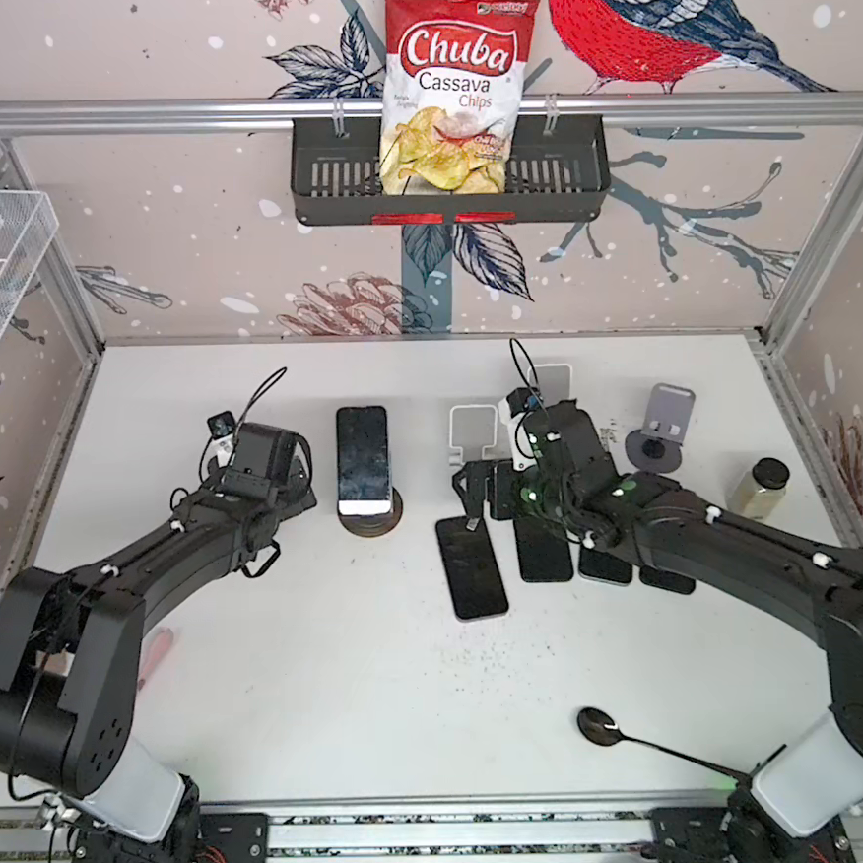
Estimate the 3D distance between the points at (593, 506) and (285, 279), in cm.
71.3
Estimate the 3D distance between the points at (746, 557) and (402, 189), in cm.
58.3
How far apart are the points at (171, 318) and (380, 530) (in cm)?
55.0
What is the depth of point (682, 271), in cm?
118.8
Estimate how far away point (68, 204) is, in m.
1.07
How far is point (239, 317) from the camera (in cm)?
124.4
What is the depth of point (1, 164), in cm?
97.1
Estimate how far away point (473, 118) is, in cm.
87.5
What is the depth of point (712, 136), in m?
1.03
